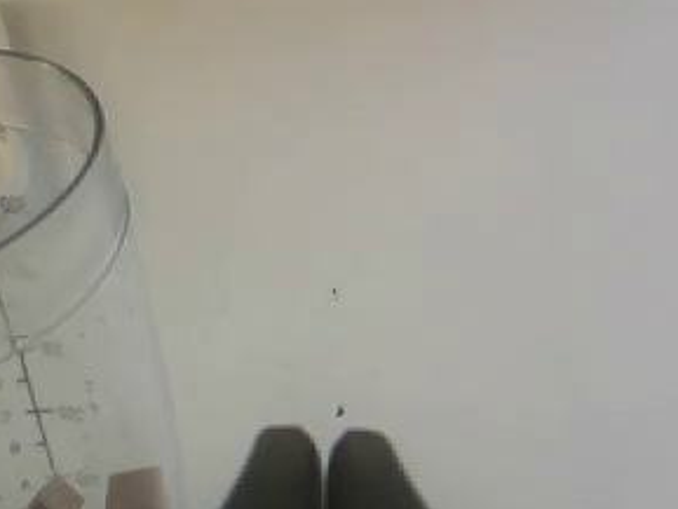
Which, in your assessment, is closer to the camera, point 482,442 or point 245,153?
point 482,442

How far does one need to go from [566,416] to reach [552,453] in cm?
1.6

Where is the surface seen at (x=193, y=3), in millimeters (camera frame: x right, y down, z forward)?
(-77, -133, 609)

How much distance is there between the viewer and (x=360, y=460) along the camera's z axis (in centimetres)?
11.5

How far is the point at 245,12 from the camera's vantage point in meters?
0.597

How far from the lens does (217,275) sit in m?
0.423

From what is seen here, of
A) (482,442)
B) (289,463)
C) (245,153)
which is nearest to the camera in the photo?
(289,463)

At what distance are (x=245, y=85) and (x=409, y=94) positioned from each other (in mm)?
78

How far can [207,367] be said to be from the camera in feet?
1.261

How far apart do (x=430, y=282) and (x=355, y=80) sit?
0.152m

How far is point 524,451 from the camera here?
345 mm

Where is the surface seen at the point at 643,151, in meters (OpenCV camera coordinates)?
(0.122, -0.041, 0.468)

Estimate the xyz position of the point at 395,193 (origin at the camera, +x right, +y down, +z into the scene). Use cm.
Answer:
(2.2, -2.4, 45.6)

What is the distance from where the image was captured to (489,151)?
1.562 feet

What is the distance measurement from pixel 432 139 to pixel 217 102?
0.343 feet

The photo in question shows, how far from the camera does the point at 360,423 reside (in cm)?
35.8

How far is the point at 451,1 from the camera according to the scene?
1.931ft

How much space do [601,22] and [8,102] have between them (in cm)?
36.8

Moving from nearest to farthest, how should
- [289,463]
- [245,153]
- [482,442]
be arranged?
[289,463] → [482,442] → [245,153]

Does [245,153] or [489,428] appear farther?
[245,153]

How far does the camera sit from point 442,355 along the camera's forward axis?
0.380 meters

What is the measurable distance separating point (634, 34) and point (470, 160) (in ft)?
0.432

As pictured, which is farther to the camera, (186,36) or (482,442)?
(186,36)
